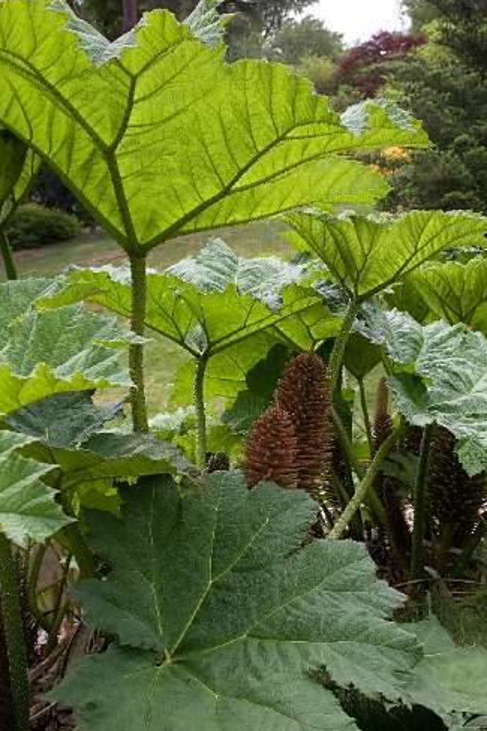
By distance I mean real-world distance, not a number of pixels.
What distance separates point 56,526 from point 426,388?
0.96 meters

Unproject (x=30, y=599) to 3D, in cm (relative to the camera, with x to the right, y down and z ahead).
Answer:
(-40, 44, 172)

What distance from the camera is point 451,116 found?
1129 centimetres

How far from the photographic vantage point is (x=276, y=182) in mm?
1646

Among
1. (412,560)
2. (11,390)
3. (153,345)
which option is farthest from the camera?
(153,345)

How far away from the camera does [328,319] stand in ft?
6.51

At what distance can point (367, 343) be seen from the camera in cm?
208

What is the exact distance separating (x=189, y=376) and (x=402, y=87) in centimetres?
1043

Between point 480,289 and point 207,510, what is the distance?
0.98 metres

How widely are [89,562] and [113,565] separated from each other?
0.14 m

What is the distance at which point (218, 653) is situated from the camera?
4.20ft

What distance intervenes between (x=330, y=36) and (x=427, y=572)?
33152mm

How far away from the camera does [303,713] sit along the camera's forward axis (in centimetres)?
118

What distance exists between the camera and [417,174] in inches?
433

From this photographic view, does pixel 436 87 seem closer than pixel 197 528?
No

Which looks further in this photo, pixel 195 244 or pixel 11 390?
pixel 195 244

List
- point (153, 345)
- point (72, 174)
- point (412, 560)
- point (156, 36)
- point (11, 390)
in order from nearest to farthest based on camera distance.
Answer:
1. point (11, 390)
2. point (156, 36)
3. point (72, 174)
4. point (412, 560)
5. point (153, 345)

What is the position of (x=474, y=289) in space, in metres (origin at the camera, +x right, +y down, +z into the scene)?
(0.52, -0.17, 2.07)

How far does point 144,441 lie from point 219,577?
0.24m

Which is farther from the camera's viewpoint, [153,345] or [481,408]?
[153,345]

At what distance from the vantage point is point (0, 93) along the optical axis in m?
1.43

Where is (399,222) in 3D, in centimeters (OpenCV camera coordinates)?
(28, -26, 167)

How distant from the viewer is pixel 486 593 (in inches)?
79.7
